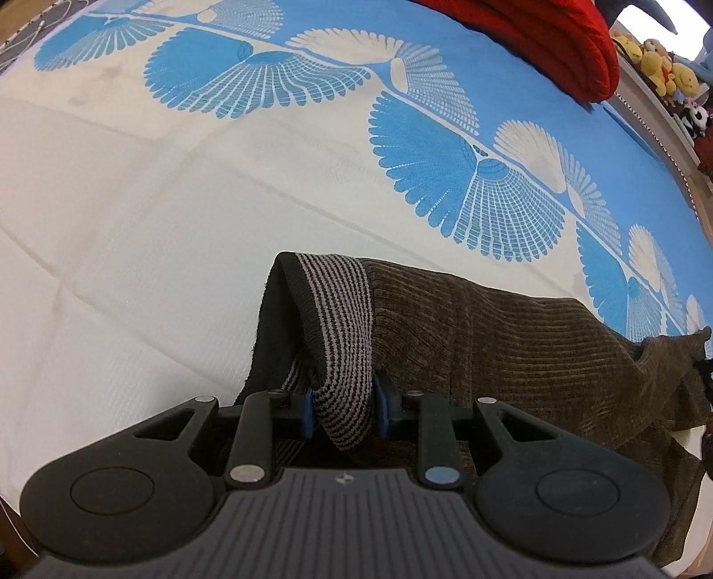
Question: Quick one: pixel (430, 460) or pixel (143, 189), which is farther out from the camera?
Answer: Pixel (143, 189)

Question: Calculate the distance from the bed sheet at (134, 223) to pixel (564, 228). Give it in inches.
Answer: 17.8 inches

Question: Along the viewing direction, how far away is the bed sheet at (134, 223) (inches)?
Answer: 8.1 inches

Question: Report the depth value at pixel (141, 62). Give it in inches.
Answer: 10.0 inches

